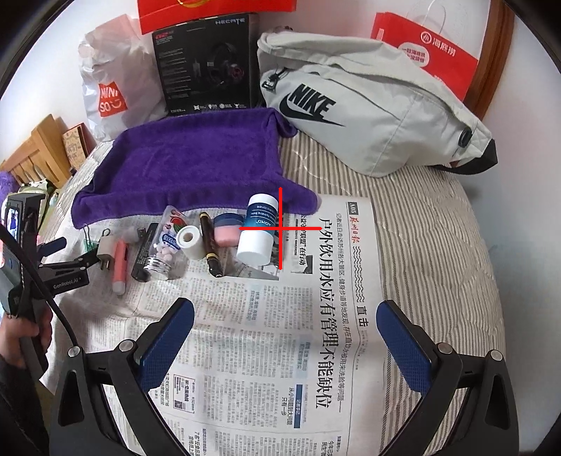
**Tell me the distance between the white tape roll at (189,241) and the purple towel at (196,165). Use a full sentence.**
The estimated distance from the purple towel at (196,165) to the white tape roll at (189,241) is 6.0 inches.

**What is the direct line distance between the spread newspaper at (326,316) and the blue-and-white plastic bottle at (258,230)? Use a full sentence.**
The actual distance between the spread newspaper at (326,316) and the blue-and-white plastic bottle at (258,230) is close to 4.4 inches.

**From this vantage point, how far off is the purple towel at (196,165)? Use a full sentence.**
The purple towel at (196,165) has a depth from the camera of 12.3 inches.

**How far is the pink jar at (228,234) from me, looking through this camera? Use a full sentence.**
The pink jar at (228,234) appears at a camera distance of 9.4 inches.

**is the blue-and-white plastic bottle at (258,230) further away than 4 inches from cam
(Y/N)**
Y.

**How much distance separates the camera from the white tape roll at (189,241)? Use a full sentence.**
Looking through the camera, the white tape roll at (189,241) is about 8.8 inches away.

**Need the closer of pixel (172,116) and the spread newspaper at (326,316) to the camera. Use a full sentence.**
Looking at pixel (172,116) and the spread newspaper at (326,316), what sits nearer the lens is the spread newspaper at (326,316).

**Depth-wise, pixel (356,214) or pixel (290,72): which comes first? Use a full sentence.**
Between pixel (356,214) and pixel (290,72), the one that comes first in depth is pixel (356,214).

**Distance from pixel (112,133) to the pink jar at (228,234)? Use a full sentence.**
The actual distance between the pink jar at (228,234) and pixel (112,133) is close to 18.2 inches.

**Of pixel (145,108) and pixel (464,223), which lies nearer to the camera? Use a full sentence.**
Of pixel (145,108) and pixel (464,223), nearest the camera position is pixel (464,223).

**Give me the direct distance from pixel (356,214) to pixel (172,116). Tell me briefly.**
The distance of pixel (356,214) from pixel (172,116) is about 18.9 inches.

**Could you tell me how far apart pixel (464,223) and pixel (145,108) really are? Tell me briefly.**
distance from pixel (464,223) to pixel (145,108) is roughly 27.7 inches

